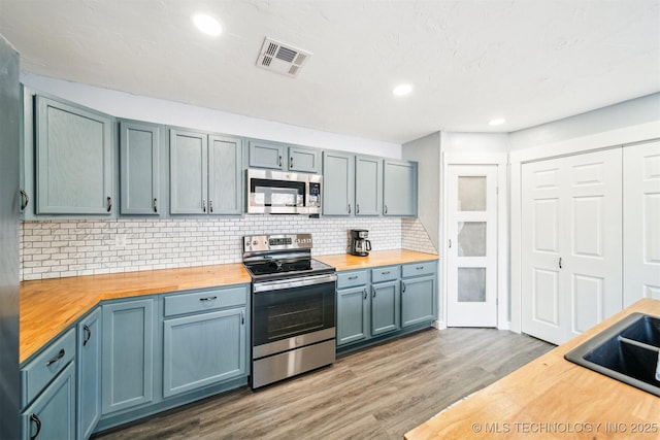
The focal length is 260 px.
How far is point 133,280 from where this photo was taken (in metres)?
2.01

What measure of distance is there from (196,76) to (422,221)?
9.95ft

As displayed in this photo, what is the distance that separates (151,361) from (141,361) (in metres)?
0.06

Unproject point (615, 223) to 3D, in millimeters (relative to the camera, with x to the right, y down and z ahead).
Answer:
(2720, 30, 2453)

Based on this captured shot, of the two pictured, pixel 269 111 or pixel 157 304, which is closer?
pixel 157 304

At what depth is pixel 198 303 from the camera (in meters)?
1.96

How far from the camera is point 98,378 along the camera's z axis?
5.49 feet

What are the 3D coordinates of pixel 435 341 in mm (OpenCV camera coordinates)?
(1225, 1411, 2980)

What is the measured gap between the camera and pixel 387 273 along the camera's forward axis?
2.91 m

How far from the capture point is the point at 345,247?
138 inches

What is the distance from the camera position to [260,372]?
215 cm

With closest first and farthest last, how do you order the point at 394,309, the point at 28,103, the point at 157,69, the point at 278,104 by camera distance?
the point at 28,103 → the point at 157,69 → the point at 278,104 → the point at 394,309

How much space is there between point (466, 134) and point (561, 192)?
48.0 inches

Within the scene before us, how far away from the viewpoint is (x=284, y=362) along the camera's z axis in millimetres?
2252

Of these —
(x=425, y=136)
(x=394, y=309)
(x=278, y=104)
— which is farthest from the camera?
(x=425, y=136)

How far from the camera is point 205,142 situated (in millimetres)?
2330

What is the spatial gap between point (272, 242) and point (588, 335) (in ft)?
8.23

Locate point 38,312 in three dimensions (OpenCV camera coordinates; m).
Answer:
(-1.59, 0.51, 1.40)

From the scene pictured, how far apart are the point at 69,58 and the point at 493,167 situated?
4.20 m

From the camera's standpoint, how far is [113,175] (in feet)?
6.57

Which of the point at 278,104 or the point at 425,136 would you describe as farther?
the point at 425,136

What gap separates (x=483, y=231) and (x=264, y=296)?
9.24 ft

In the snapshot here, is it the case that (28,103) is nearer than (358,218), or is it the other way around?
(28,103)
